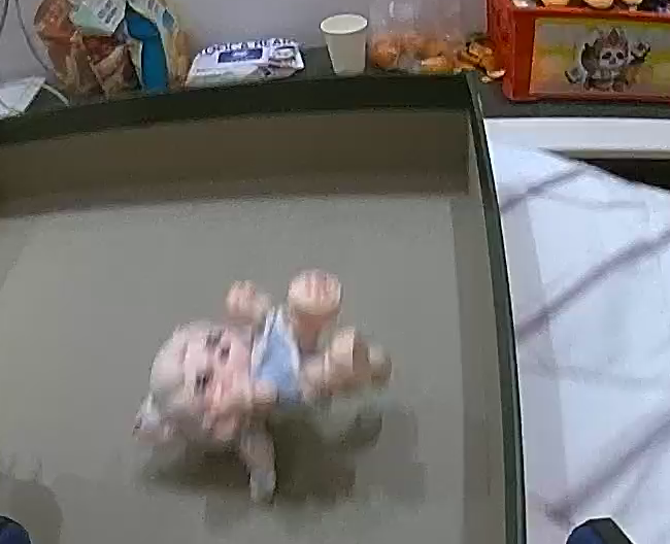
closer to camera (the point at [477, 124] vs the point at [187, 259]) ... The point at [477, 124]
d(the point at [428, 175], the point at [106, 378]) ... 0.174 m
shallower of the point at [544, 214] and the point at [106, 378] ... The point at [106, 378]
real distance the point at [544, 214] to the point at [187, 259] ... 0.167 m
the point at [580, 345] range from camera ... 0.233 m
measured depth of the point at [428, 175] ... 0.303 m
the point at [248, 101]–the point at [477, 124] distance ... 0.109 m
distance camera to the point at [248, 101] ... 0.293 m
